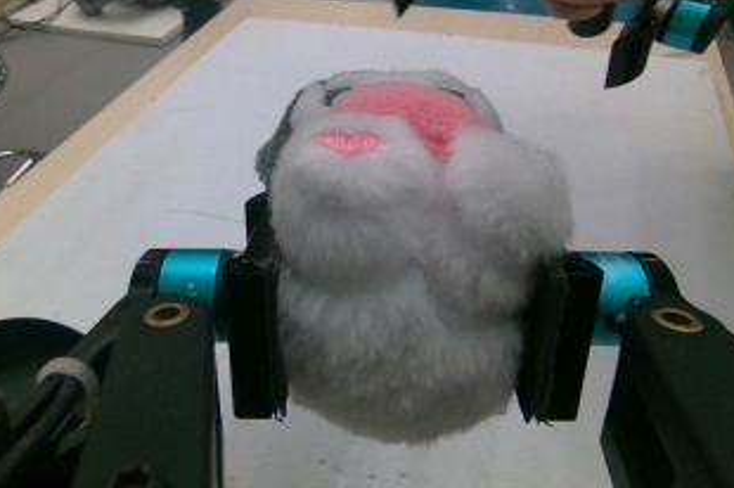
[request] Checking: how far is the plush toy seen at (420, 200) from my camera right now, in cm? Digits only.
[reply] 7.6
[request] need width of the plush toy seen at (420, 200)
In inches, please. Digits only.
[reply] 1.8
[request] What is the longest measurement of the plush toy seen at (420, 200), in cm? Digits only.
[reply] 6.7
